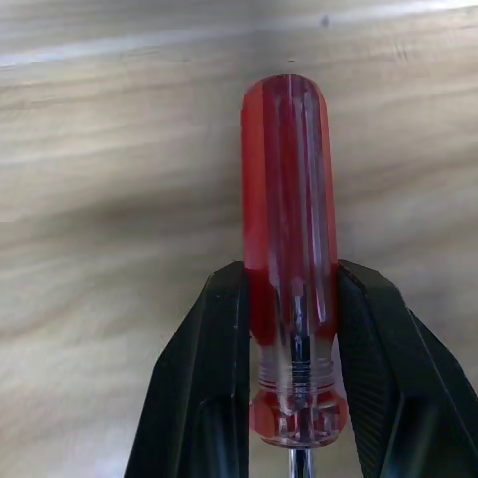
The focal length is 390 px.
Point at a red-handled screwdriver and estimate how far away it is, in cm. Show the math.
Position in the image: (291, 259)
Opposite edges: (249, 277), (336, 274)
Apparent size = sqrt((336 - 249)**2 + (277 - 274)**2) = 87 px
Actual size ~ 2.0 cm
Depth = focal length * actual size / apparent size = 390 * 2.0 / 87 = 9.0 cm
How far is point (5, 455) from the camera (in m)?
0.10
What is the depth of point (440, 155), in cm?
12.0
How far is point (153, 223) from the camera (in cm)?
11.0
